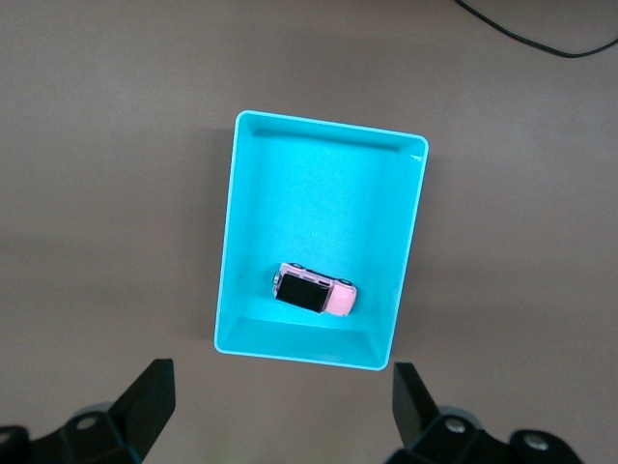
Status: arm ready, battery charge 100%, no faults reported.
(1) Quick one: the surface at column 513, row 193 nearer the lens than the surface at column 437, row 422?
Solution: No.
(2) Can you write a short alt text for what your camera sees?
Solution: A small pink toy car with a black roof sits in a bright blue bin, seen from above between two black gripper fingers.
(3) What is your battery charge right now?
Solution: My battery charge is 100%.
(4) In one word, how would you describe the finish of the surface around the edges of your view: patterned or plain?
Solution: Plain
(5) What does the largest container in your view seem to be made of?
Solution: It seems to be made of smooth plastic.
